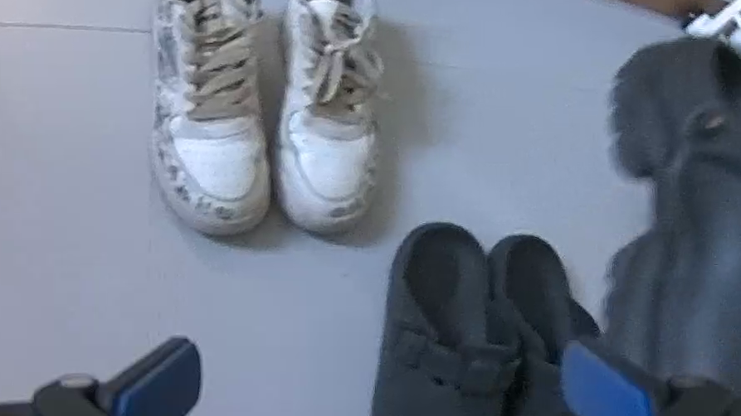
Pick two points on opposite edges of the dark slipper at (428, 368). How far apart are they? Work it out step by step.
Real size ~ 11.4 cm
Opposite edges: (379, 362), (511, 380)
Size in the image = sqrt((511 - 379)**2 + (380 - 362)**2) = 133 px
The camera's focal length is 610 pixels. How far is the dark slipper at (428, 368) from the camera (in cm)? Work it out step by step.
Distance = focal length * real size / size in the image = 610 * 11.4 / 133 = 52.3 cm
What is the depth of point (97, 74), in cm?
57.7
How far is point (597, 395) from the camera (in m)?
0.123
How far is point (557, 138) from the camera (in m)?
0.756
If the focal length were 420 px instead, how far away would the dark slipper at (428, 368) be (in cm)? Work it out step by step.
Distance = focal length * real size / size in the image = 420 * 11.4 / 133 = 36.0 cm
